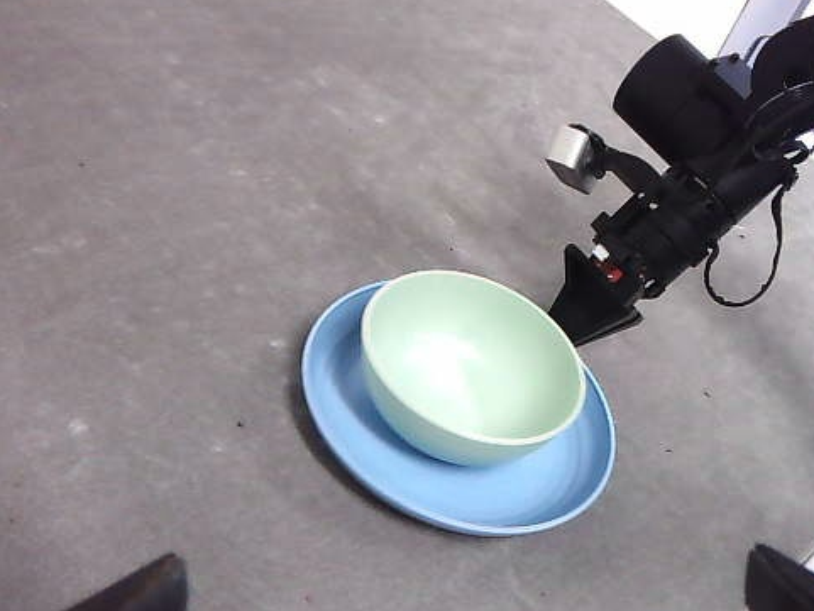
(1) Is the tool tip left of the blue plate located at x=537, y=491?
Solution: yes
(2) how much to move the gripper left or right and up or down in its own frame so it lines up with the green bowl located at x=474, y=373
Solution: The sideways and vertical offset from the gripper's axis to the green bowl located at x=474, y=373 is 0.2 centimetres right and 9.7 centimetres down.
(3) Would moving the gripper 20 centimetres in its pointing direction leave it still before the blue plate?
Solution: yes
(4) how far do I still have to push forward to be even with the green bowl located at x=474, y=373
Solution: 37.0 centimetres more.
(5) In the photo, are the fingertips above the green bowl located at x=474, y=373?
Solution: No.
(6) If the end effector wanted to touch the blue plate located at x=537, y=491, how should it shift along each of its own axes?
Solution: Move the gripper 3.9 centimetres right, 14.8 centimetres down and 30.2 centimetres forward.
